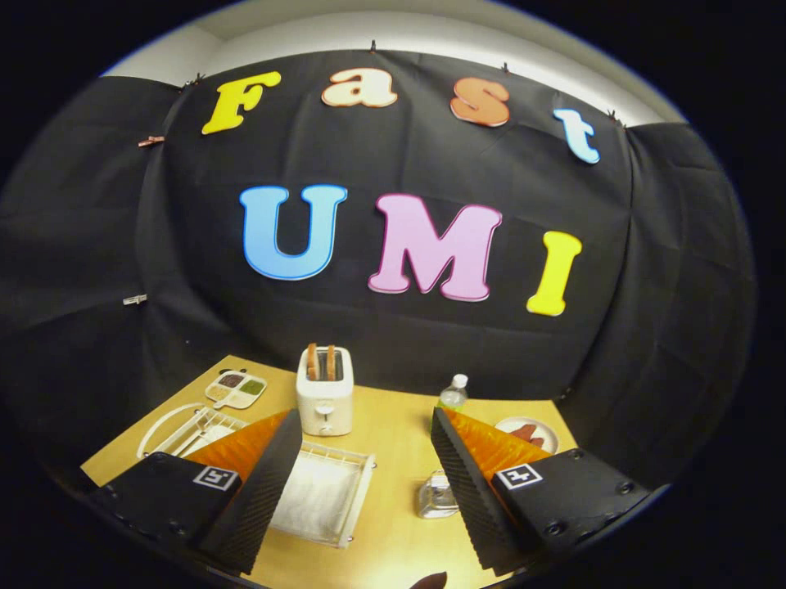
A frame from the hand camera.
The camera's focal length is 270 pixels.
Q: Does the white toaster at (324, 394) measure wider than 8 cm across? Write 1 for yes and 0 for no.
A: 1
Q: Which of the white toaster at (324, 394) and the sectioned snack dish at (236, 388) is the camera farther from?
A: sectioned snack dish
